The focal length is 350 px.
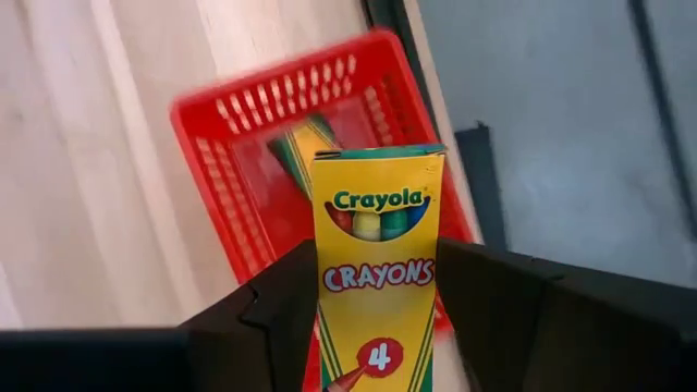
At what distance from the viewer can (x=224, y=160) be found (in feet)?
0.614

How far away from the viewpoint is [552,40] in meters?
1.106

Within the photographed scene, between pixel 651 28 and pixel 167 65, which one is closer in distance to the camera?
pixel 167 65

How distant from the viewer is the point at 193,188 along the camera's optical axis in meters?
0.210

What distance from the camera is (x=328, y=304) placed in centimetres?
10.2

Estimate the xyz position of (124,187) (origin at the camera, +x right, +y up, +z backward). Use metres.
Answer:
(-0.130, 0.004, -0.204)

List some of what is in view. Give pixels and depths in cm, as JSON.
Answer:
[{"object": "yellow crayon packet", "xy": [378, 261], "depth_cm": 9.9}]

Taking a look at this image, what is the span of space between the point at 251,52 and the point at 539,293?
20.7 centimetres

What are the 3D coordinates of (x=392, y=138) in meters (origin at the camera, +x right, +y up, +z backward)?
(0.026, 0.033, -0.208)

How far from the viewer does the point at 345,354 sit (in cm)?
10.5

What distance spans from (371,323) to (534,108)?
1.179 metres

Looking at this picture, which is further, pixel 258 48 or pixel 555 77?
pixel 555 77

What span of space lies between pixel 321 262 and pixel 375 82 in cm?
13.2

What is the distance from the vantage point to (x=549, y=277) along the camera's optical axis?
0.064 m

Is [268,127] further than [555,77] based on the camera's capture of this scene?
No

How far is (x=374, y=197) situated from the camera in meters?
0.096

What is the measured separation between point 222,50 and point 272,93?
63mm

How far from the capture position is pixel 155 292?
20.7 cm
